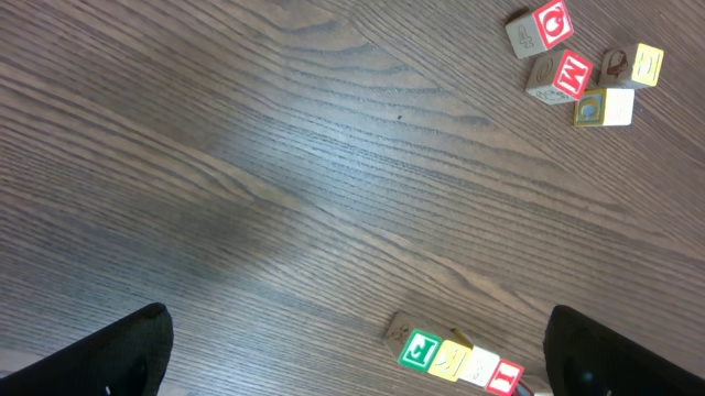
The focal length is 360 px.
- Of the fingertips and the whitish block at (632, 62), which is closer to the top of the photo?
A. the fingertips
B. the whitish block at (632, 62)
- B. the whitish block at (632, 62)
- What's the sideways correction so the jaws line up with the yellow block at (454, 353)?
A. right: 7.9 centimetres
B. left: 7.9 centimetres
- A. right: 7.9 centimetres
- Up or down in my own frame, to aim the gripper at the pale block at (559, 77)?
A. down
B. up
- B. up
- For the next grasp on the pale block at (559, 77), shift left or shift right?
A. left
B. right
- B. right
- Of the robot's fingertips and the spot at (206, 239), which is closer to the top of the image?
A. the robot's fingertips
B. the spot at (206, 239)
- B. the spot at (206, 239)
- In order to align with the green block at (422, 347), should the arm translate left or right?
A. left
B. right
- B. right
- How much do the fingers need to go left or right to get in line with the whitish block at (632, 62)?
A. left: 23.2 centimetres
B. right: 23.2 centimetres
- B. right: 23.2 centimetres
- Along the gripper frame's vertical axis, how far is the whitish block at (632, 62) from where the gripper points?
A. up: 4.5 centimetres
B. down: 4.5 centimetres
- A. up: 4.5 centimetres
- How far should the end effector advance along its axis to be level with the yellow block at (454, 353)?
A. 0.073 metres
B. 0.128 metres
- B. 0.128 metres
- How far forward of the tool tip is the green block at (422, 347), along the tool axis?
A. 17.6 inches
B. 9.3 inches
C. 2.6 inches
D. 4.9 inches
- D. 4.9 inches
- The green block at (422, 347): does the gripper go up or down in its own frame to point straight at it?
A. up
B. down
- B. down
